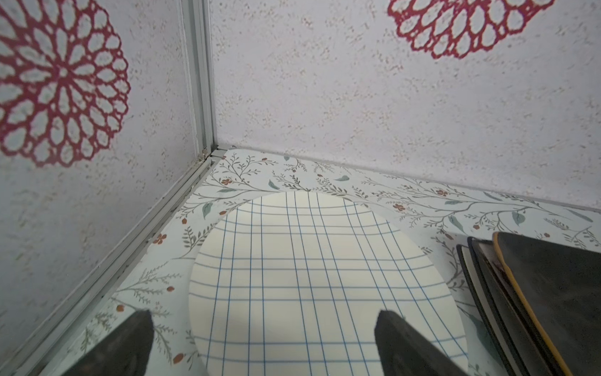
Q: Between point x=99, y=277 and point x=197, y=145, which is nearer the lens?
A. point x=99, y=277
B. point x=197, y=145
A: A. point x=99, y=277
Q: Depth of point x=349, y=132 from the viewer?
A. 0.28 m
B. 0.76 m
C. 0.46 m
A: C. 0.46 m
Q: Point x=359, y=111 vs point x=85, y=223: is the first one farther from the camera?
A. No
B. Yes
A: B. Yes
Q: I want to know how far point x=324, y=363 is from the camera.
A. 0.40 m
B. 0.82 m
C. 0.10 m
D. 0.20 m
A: D. 0.20 m
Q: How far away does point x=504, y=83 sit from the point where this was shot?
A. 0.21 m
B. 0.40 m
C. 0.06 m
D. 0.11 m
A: B. 0.40 m
